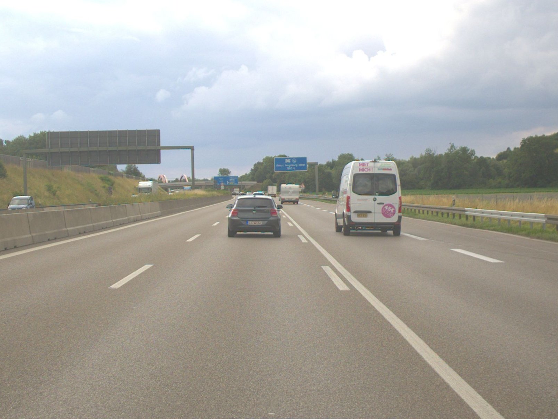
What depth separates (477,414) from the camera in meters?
8.55

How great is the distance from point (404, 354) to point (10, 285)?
9.98 meters

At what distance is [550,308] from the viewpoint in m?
16.7

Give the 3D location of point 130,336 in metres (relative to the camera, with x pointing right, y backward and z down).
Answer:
(-1.61, -12.95, 1.37)

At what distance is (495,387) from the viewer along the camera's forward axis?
9.86 metres

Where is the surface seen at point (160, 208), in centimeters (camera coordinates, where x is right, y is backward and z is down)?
(-696, -7029, -3)

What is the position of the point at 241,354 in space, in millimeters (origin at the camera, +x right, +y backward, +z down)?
(-360, -11515, 1392)

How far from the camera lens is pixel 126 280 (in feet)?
68.9

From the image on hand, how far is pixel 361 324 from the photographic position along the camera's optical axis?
14.3m

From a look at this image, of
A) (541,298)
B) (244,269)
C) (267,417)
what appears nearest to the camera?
(267,417)

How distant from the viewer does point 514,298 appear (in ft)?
60.3

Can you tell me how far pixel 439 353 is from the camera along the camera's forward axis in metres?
11.8

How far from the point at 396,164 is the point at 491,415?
106 ft

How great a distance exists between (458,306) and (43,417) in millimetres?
9535

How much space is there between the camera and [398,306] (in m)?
16.8

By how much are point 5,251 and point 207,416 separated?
71.7 ft

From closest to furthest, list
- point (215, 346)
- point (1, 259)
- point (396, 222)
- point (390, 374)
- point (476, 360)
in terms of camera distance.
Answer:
point (390, 374), point (476, 360), point (215, 346), point (1, 259), point (396, 222)

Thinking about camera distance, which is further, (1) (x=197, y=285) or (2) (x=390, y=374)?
(1) (x=197, y=285)

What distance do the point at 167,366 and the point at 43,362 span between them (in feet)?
3.77

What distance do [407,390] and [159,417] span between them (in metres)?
2.30

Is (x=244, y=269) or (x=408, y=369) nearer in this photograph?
(x=408, y=369)

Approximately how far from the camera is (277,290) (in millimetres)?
19303

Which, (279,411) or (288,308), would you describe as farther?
(288,308)
